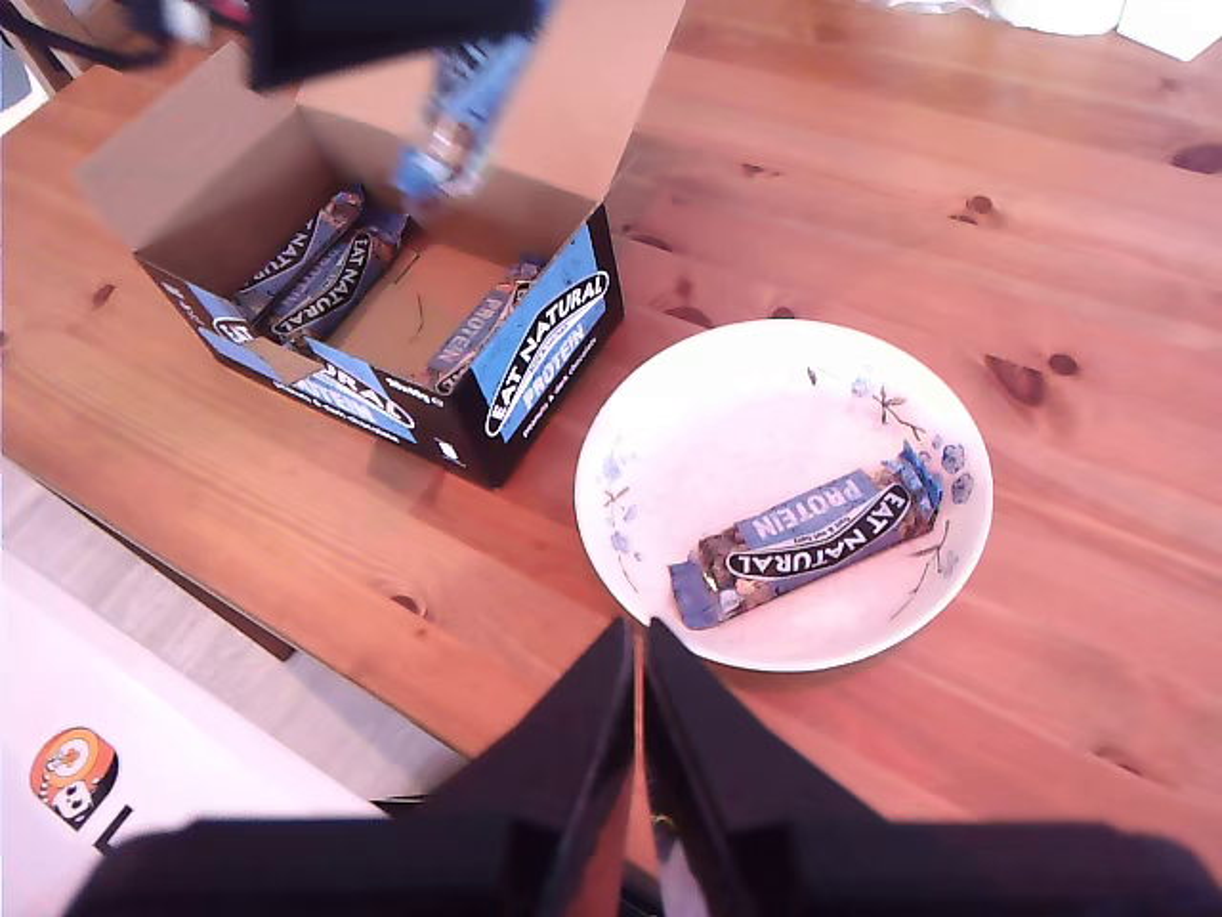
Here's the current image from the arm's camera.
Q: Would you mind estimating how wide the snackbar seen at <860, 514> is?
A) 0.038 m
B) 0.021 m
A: A) 0.038 m
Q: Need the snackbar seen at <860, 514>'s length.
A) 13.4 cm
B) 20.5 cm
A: A) 13.4 cm
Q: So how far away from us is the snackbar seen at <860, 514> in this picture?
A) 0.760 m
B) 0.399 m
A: B) 0.399 m
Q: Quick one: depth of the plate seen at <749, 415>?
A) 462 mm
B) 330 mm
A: A) 462 mm
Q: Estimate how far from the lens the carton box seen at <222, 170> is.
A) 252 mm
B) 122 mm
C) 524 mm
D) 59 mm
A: C) 524 mm
